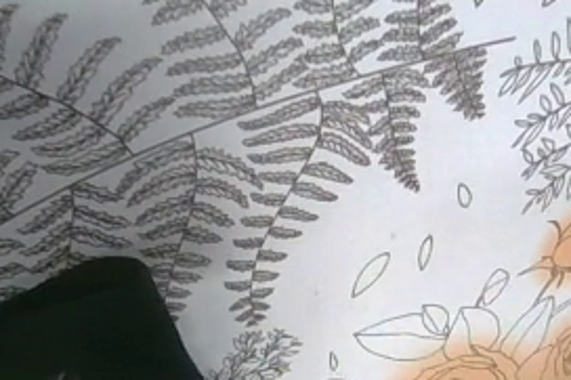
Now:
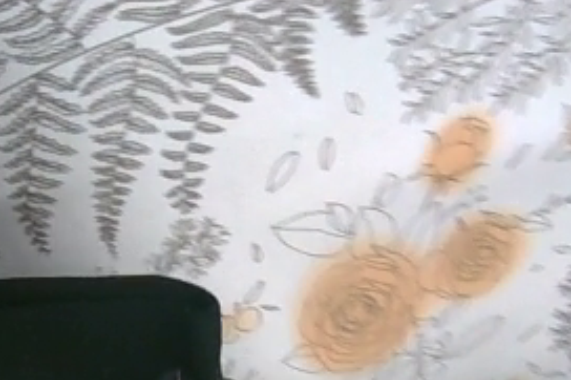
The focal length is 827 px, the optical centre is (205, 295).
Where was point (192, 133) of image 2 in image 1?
[263, 240]
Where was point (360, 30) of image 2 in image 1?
[479, 112]
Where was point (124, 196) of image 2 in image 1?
[178, 312]
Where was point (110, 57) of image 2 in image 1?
[164, 161]
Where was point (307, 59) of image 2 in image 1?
[409, 149]
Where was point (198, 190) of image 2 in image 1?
[267, 300]
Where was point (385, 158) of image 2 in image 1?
[494, 253]
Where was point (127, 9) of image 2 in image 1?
[187, 104]
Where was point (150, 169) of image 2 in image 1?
[209, 281]
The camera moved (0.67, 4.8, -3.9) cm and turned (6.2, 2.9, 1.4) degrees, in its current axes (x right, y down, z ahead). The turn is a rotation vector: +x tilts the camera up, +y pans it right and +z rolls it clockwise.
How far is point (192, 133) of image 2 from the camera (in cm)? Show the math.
Match in image 1: (263, 240)
Lens distortion: small
Without the rotation = (263, 240) rotated by (-6.2, -2.9, -1.4) degrees = (221, 329)
Parallax in y = 329 - 133 = 196 px
Pixels from centre = 329 - 295 = 34 px
Depth = (focal length * move down - pixels from centre * move ahead) / parallax = (827 * 4.8 - 34 * (-3.9)) / 196 = (3969.6 - (-132.6)) / 196 = 4102.2 / 196 = 20.9 cm
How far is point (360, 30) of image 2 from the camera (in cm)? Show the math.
Match in image 1: (479, 112)
Lens distortion: small
Without the rotation = (479, 112) rotated by (-6.2, -2.9, -1.4) degrees = (425, 200)
Parallax in y = 200 - 30 = 170 px
Pixels from centre = 200 - 295 = -95 px
Depth = (focal length * move down - pixels from centre * move ahead) / parallax = (827 * 4.8 - (-95) * (-3.9)) / 170 = (3969.6 - 370.5) / 170 = 3599.1 / 170 = 21.2 cm
